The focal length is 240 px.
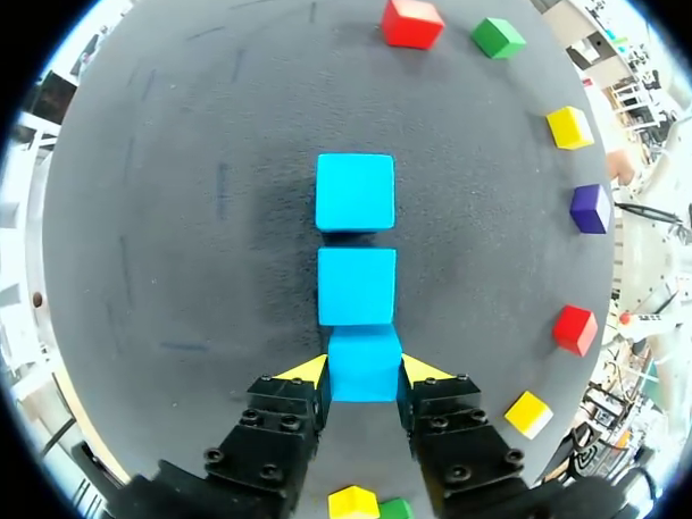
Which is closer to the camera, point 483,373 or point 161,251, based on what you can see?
point 161,251

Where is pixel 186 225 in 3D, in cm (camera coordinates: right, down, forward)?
(-8.9, -2.0, 11.2)

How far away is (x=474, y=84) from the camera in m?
0.117

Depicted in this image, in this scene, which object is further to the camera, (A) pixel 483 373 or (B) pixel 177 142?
(A) pixel 483 373

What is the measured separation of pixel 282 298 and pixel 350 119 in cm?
10.2

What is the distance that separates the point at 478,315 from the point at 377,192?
100 millimetres

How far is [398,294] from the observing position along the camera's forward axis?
0.123 meters

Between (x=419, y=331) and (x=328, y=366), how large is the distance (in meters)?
0.057

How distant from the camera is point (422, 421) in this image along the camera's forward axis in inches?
2.29

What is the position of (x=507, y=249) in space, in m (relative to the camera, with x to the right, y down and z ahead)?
(0.102, -0.007, 0.127)

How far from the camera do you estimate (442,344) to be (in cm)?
12.7

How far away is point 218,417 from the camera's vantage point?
0.394 feet

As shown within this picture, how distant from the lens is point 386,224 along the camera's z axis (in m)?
0.090

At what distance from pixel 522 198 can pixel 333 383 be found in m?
0.160

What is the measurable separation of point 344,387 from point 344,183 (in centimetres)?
8.5

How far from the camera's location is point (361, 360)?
0.305 feet

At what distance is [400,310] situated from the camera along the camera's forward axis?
124 mm

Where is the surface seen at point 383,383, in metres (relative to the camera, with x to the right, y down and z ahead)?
(0.015, 0.053, 0.091)

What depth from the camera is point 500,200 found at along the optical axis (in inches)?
4.89

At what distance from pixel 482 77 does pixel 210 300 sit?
0.770ft
